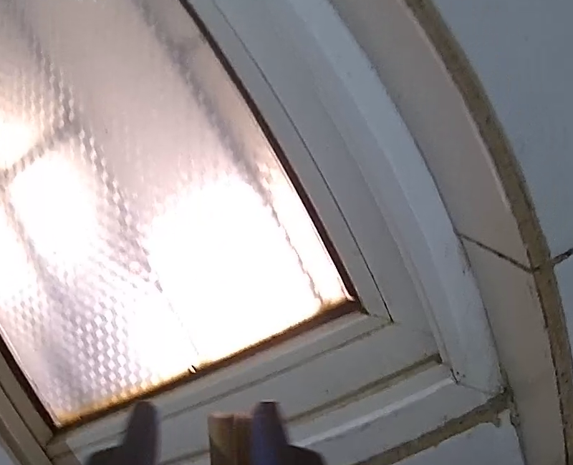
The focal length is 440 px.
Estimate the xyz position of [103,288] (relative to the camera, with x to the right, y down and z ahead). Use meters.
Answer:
(-0.154, 0.046, 0.346)

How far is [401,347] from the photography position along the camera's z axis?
0.31 meters

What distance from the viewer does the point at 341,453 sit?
26.1 cm

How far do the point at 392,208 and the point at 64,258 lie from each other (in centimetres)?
27.1

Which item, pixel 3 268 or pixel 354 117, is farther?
pixel 3 268

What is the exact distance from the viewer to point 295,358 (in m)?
0.32

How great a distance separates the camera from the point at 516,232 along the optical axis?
0.15m

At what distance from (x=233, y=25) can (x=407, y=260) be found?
0.20 metres

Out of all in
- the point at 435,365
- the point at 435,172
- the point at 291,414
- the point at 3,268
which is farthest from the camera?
the point at 3,268

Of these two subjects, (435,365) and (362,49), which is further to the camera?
(435,365)

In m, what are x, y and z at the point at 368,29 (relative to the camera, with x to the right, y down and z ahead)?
(0.044, -0.100, 0.199)

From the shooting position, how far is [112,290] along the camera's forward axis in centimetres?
34.6

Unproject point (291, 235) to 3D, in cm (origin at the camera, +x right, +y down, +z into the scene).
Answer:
(0.4, 0.2, 33.5)

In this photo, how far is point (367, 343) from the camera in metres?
0.31

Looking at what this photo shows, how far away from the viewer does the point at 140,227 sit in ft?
1.11

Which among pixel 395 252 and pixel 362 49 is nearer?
pixel 362 49

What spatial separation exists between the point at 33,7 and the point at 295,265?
33.3 cm

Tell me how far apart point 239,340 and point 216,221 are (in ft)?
0.32

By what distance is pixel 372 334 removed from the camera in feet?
1.03

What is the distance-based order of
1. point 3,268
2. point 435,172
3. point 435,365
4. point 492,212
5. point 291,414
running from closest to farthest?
point 492,212, point 435,172, point 435,365, point 291,414, point 3,268

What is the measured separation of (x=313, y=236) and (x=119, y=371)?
20.8 centimetres

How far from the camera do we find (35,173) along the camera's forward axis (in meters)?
0.34

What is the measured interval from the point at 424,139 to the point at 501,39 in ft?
0.28
